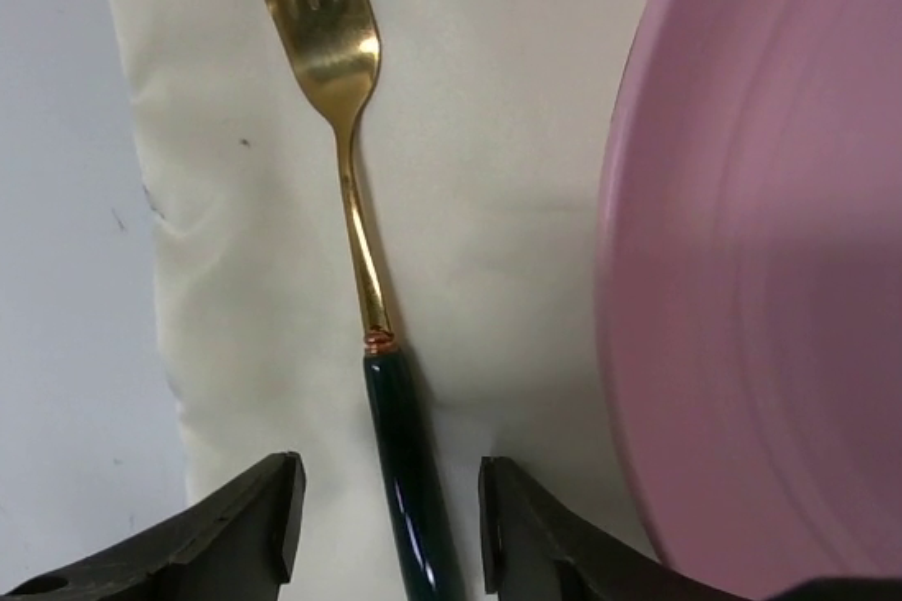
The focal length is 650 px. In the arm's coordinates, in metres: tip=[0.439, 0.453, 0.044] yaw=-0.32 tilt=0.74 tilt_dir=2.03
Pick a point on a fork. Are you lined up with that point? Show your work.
Fork: at (403, 468)
Spot straight below the gripper: (404, 461)
Offset right in the picture: about 0.000 m
Offset up in the picture: about -0.002 m
Picture right, in the arm's axes = (cos(yaw), sin(yaw)) = (cos(-0.32), sin(-0.32)) = (0.949, -0.315)
Picture up, in the arm's axes = (-sin(yaw), cos(yaw)) = (0.315, 0.949)
Move = offset right * picture right + offset up * picture up = 0.000 * (0.949, -0.315) + (-0.002) * (0.315, 0.949) = (-0.001, -0.002) m
New position = tip + move = (0.439, 0.453) + (-0.001, -0.002) = (0.438, 0.451) m
Distance to move = sqrt((-0.001)^2 + (-0.002)^2) = 0.002 m
Lined up (within 0.02 m)? 0.002 < 0.02, so yes
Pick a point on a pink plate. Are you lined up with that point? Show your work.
Pink plate: at (769, 279)
Spot straight below the gripper: (404, 461)
Offset right in the picture: about 0.069 m
Offset up in the picture: about 0.050 m
Picture right, in the arm's axes = (cos(yaw), sin(yaw)) = (cos(-0.32), sin(-0.32)) = (0.949, -0.315)
Picture up, in the arm's axes = (-sin(yaw), cos(yaw)) = (0.315, 0.949)
Move = offset right * picture right + offset up * picture up = 0.069 * (0.949, -0.315) + 0.050 * (0.315, 0.949) = (0.081, 0.026) m
New position = tip + move = (0.439, 0.453) + (0.081, 0.026) = (0.520, 0.479) m
Distance to move = sqrt(0.081^2 + 0.026^2) = 0.085 m
Lined up (within 0.02 m)? 0.085 >= 0.02, so no
